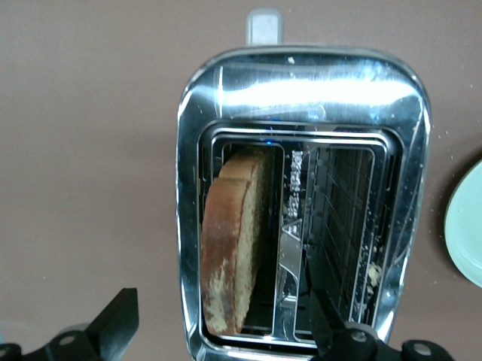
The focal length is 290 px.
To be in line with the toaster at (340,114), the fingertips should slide 0.064 m right.
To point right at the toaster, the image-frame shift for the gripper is up.
